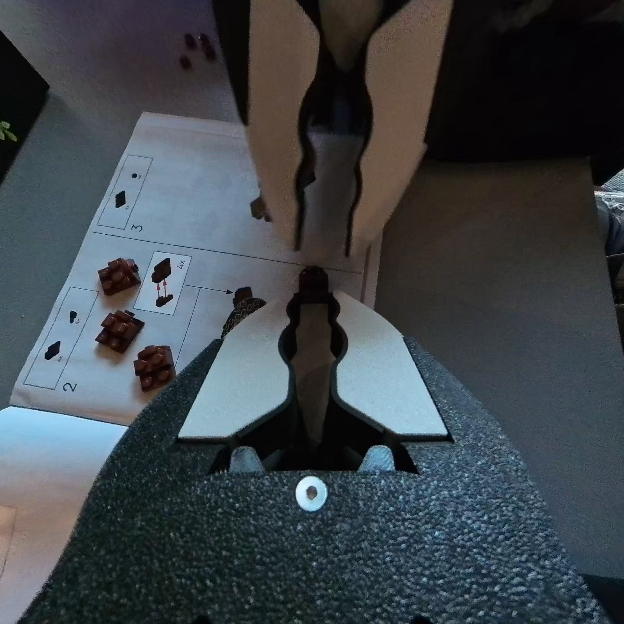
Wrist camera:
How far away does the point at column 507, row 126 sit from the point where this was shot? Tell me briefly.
Estimated at 16.0 cm.

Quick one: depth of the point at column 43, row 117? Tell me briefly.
Roughly 18.4 cm from the viewpoint.

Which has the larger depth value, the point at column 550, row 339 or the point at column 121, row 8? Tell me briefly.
The point at column 121, row 8 lies farther out.

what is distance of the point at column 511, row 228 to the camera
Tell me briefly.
Depth: 15.9 cm.

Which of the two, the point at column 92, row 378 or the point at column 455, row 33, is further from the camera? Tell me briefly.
The point at column 92, row 378 is further.

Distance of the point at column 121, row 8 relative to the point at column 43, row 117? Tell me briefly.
The distance is about 12.1 cm.

